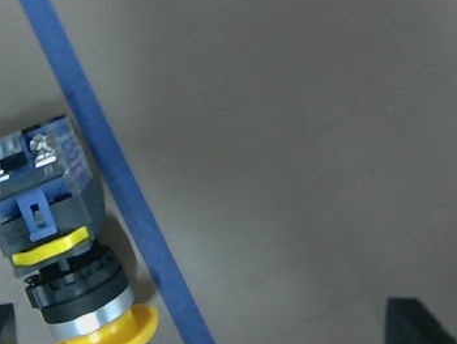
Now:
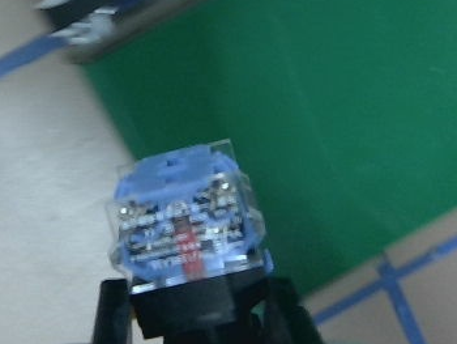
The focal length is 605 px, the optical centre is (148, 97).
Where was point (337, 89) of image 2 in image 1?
out of view
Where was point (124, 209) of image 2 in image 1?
moved
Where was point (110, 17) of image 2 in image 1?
out of view
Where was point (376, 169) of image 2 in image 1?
out of view
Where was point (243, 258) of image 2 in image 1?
moved
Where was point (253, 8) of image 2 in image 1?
out of view
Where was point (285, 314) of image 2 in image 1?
on the gripper
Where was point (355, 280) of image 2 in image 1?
out of view
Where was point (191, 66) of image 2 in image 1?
out of view
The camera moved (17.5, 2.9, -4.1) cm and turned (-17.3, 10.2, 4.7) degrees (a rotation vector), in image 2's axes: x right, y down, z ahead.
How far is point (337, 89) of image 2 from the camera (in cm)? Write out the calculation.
In image 1: out of view, so can't triangulate
Estimated depth ≈ 24.9 cm
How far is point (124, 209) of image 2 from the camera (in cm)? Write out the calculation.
In image 1: it moved, so can't triangulate
Estimated depth ≈ 14.3 cm
